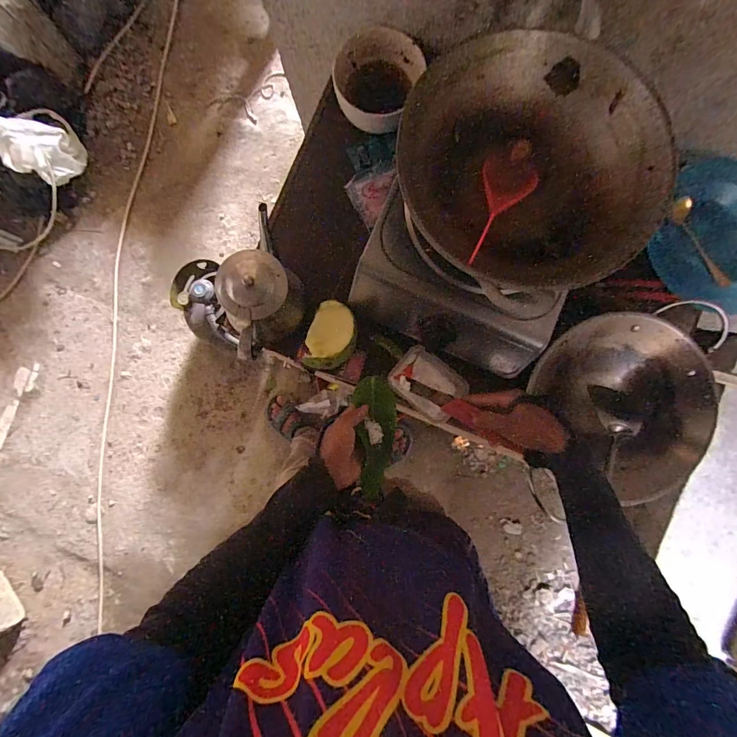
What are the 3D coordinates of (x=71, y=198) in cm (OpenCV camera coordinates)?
(-102.6, -58.7, 134.5)

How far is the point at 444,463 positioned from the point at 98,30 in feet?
6.207

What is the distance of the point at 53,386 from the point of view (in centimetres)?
139.9

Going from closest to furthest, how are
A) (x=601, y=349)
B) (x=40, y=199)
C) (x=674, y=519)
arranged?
(x=601, y=349) → (x=674, y=519) → (x=40, y=199)

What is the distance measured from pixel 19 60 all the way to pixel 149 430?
1208 mm

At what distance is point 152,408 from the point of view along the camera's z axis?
1.374 meters

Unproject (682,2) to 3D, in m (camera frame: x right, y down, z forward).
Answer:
(0.332, -0.387, 0.412)

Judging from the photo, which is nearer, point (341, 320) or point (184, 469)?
point (341, 320)

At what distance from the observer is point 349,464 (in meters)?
0.499

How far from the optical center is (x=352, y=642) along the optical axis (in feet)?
0.795

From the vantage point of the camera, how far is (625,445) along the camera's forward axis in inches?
22.64

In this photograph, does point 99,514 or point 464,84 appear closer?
point 464,84

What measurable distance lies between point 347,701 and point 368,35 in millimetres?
765

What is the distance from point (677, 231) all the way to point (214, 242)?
4.326 feet

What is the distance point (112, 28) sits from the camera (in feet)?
4.388

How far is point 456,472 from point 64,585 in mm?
1471

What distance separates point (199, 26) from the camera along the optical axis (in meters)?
1.367

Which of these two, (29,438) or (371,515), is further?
(29,438)

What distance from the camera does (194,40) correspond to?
1382mm

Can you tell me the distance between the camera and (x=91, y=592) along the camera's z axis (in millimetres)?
1382

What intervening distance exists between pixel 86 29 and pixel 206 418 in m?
1.354

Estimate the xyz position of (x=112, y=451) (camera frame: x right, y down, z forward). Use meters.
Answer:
(-0.902, 0.294, 1.372)

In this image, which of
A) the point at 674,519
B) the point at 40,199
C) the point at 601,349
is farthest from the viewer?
the point at 40,199
